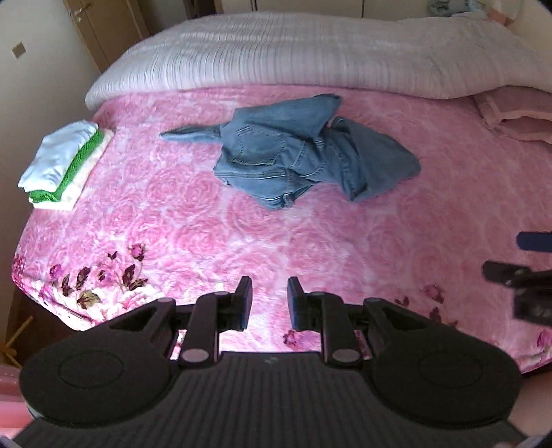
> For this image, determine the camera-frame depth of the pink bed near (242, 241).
51.4 cm
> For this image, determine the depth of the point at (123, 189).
61.1 cm
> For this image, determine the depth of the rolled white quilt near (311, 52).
69.5 cm
